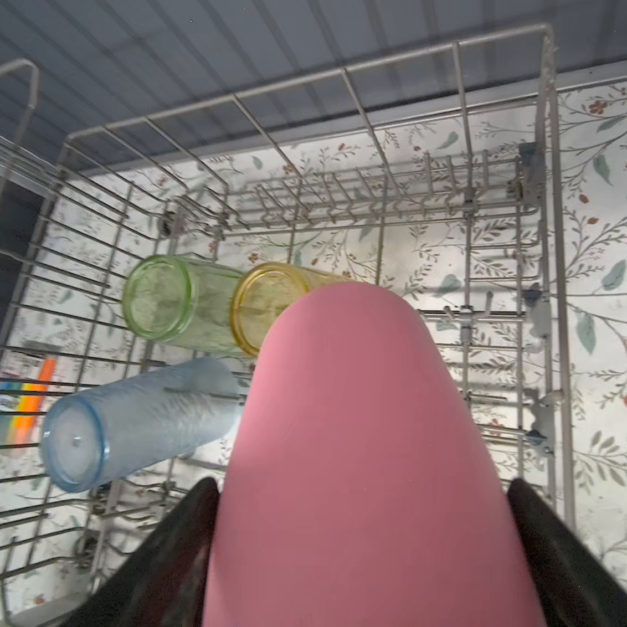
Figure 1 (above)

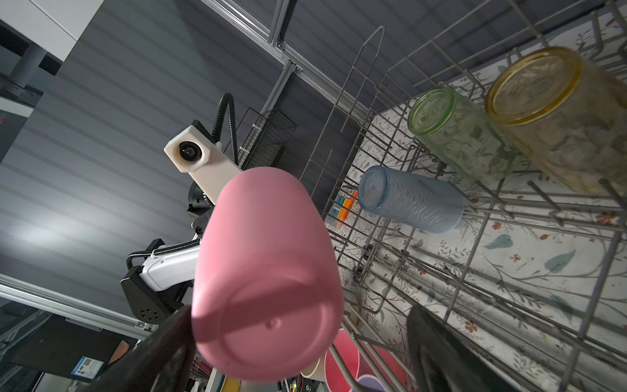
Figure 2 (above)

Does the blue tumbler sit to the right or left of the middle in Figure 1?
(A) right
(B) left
B
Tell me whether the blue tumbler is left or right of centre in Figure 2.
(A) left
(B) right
B
